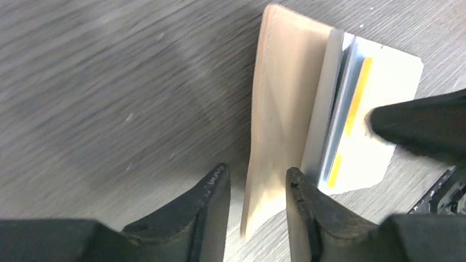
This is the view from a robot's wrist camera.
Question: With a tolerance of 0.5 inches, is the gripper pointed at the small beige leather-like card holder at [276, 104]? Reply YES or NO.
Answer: NO

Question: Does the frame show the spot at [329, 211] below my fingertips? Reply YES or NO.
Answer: YES

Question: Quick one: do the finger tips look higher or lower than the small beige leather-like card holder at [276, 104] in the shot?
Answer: lower

